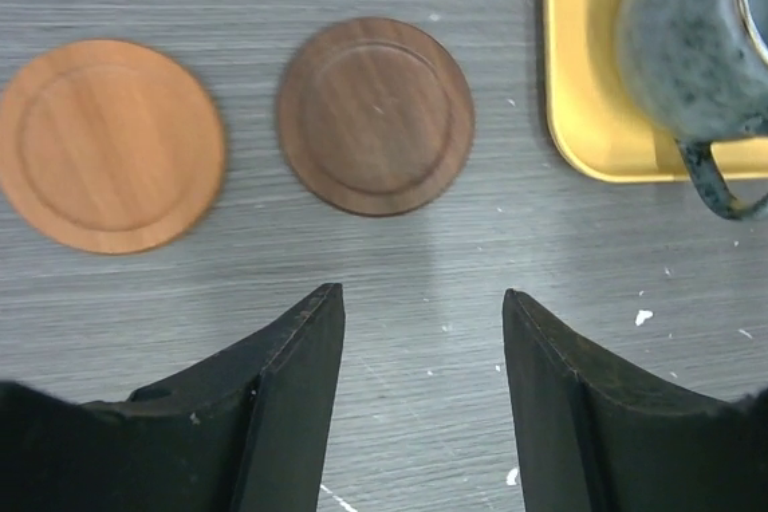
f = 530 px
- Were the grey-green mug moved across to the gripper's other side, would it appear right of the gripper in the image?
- no
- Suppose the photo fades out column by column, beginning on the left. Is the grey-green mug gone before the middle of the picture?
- no
